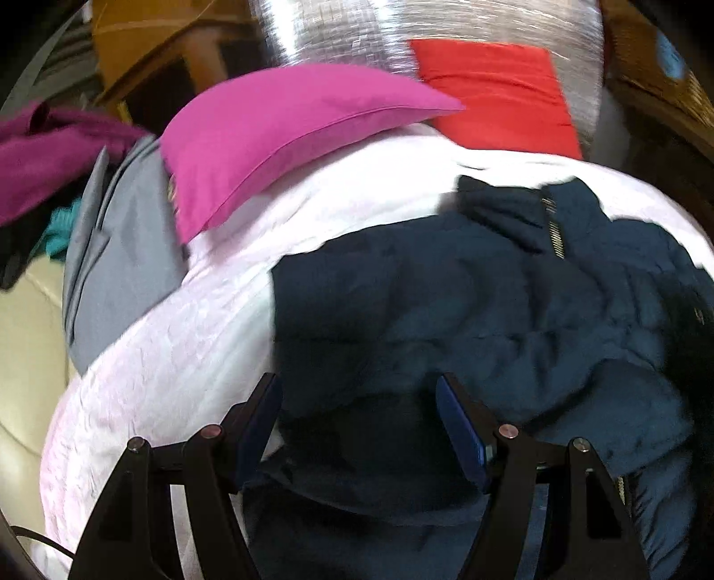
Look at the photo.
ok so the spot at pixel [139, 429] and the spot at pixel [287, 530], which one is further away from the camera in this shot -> spot at pixel [139, 429]
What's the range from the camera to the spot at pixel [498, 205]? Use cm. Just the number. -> 21.2
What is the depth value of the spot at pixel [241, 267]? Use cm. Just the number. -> 31.9
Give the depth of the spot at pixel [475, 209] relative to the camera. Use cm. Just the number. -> 23.2
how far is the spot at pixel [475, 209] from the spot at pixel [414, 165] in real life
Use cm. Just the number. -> 14.2
